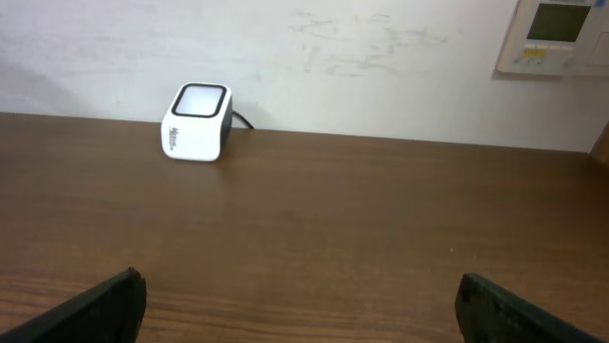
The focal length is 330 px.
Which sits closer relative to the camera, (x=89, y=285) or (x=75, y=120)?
(x=89, y=285)

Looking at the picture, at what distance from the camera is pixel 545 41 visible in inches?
21.48

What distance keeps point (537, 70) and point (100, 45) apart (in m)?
0.771

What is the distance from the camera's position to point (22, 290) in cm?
28.0

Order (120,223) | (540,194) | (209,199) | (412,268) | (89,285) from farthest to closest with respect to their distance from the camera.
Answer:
(540,194), (209,199), (120,223), (412,268), (89,285)

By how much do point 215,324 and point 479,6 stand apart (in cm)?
58.9

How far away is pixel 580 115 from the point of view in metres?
0.611

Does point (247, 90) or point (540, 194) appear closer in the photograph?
point (540, 194)

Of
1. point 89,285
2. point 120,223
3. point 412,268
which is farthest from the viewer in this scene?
point 120,223

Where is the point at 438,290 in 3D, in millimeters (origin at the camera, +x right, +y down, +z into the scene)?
(129, 114, 314)

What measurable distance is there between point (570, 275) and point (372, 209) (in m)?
0.218

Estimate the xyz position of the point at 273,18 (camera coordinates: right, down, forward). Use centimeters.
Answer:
(-5.1, -25.4, 53.6)

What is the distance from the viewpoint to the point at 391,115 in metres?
0.617

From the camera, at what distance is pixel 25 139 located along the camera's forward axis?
52.7 cm

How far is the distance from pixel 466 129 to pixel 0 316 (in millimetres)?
697

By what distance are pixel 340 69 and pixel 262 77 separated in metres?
0.139

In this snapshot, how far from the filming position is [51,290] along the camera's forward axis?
0.925ft

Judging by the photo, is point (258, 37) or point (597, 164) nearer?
point (258, 37)

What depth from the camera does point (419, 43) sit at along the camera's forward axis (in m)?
0.553

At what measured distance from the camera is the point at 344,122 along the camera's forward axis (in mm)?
625

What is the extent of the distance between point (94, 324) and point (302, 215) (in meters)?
0.334

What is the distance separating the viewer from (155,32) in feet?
1.803

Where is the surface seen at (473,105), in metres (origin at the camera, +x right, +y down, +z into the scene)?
(0.314, -0.122, 0.604)
